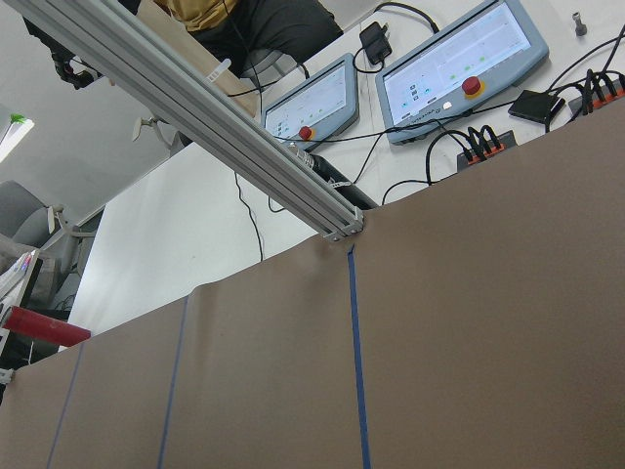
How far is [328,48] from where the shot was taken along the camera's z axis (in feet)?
3.934

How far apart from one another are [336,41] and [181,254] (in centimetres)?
70.0

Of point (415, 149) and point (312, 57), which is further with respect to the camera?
point (312, 57)

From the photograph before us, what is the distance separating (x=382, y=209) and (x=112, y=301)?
998 mm

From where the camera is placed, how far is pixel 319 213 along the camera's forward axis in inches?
25.38

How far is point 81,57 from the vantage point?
434 millimetres

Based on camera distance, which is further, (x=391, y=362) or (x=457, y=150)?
(x=457, y=150)

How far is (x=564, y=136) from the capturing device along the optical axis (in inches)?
21.35

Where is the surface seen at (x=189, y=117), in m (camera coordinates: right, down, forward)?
(-0.136, -0.127, 0.496)

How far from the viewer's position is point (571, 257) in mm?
476

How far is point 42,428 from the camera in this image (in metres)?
1.046

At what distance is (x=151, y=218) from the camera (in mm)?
1438

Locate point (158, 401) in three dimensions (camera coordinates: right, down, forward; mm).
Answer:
(-280, 304, 816)

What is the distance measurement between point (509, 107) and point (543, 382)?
0.472 meters

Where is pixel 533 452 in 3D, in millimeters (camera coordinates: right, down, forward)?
(205, 205, 419)

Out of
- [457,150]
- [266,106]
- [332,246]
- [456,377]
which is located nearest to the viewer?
[456,377]

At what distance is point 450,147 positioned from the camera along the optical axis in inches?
30.87

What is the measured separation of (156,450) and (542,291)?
2.138 feet

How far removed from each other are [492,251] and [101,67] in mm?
469

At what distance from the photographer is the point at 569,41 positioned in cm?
72.4

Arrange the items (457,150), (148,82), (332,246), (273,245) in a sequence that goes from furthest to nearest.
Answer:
(273,245)
(457,150)
(332,246)
(148,82)

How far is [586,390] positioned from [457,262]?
0.194 m

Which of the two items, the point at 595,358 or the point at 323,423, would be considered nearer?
the point at 595,358
